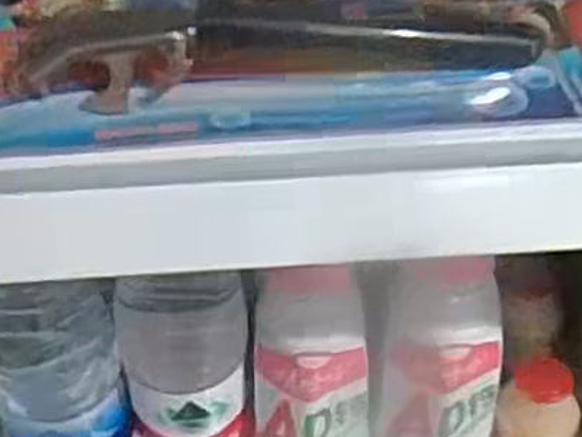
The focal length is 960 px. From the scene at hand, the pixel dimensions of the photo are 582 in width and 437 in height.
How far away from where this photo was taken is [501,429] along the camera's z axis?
1.690ft

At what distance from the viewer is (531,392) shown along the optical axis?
500 mm

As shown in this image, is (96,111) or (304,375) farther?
(304,375)

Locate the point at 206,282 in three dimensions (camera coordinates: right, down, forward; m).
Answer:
(-0.039, 0.030, 0.449)

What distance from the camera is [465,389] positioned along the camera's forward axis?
45.9 centimetres

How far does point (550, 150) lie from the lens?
31.6cm

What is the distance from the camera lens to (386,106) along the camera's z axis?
315 mm

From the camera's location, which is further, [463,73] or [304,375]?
[304,375]

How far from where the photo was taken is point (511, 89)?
31.8 cm

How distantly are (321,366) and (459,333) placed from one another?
0.066m

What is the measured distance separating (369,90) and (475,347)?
0.172 metres

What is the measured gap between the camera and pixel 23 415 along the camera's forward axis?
461mm

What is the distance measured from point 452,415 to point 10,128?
0.880 feet

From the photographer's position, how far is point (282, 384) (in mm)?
451

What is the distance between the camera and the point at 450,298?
0.443m

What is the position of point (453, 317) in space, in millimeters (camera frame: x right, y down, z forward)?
(75, 46, 442)

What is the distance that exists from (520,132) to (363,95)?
0.053m

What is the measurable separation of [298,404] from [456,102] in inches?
7.66

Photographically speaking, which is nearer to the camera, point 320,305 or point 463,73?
point 463,73

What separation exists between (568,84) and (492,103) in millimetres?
27

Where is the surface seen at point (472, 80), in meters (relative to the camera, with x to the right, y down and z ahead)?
(0.060, -0.046, 0.320)
